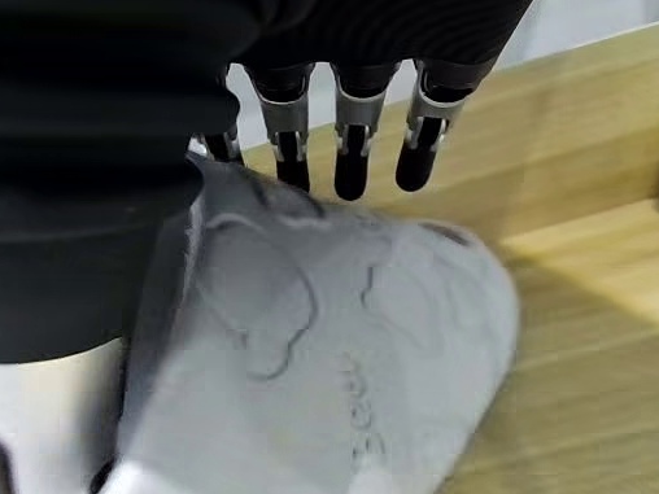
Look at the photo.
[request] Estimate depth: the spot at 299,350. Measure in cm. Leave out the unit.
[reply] 9.1
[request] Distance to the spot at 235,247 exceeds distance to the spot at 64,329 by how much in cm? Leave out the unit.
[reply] 3.1
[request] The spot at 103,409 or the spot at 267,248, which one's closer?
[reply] spot at 103,409
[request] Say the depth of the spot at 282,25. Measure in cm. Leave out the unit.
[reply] 6.3
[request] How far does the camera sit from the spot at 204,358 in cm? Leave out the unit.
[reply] 8.0
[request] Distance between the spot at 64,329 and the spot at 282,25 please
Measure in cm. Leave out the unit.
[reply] 5.6
